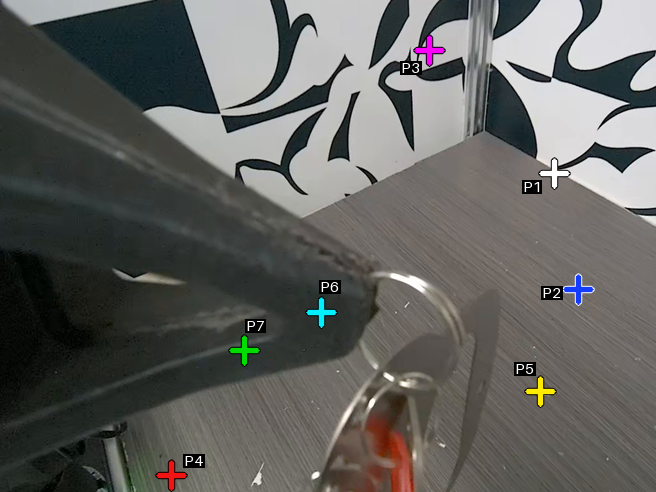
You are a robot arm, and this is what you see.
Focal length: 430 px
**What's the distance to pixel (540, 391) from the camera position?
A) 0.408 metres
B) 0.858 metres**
A

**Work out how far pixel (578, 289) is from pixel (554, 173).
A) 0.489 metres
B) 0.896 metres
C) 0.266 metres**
C

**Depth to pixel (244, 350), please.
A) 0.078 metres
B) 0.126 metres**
A

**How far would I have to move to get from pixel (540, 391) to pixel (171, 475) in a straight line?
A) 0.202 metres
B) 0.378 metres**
B

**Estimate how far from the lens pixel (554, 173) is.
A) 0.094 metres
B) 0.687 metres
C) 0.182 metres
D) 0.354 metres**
B

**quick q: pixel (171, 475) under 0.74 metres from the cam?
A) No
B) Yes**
B

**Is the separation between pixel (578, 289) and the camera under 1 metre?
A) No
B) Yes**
B

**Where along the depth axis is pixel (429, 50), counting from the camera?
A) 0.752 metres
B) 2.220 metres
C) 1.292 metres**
A

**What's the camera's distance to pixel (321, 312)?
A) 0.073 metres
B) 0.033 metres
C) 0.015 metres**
A

